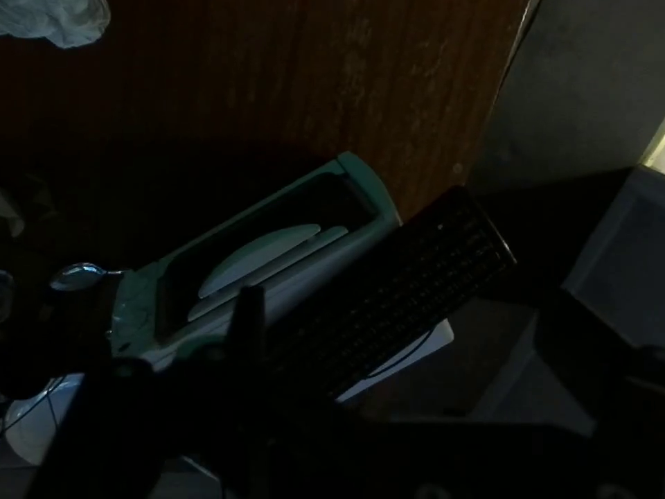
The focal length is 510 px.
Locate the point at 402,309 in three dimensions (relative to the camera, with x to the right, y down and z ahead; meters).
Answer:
(0.078, 0.068, 0.583)

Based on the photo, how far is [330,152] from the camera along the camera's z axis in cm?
70.4

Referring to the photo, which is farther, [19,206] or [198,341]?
[19,206]

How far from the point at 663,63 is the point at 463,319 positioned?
1122mm

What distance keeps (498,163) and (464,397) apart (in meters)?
1.172

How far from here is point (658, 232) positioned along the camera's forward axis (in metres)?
1.825

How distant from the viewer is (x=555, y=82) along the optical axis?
1667 mm

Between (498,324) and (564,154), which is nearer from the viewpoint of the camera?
(564,154)

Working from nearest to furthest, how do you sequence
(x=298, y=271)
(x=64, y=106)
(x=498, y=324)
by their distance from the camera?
(x=298, y=271), (x=64, y=106), (x=498, y=324)

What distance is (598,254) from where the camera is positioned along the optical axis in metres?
2.039

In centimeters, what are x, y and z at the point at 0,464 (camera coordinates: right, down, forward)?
(-54.0, 34.9, 79.6)

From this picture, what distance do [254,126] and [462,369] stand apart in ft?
6.263

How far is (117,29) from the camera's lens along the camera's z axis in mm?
552

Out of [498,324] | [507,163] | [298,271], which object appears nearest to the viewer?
[298,271]

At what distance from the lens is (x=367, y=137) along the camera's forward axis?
710mm

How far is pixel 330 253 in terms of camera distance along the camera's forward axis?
0.538 meters

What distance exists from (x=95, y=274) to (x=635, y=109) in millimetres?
1837

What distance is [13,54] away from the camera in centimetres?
53.5

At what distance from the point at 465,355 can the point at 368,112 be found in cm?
177.8

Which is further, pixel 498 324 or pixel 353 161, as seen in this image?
pixel 498 324

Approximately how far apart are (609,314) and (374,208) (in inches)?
69.63

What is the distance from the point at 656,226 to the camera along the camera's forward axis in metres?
1.836

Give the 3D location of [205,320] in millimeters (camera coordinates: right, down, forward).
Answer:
(-137, 76, 539)
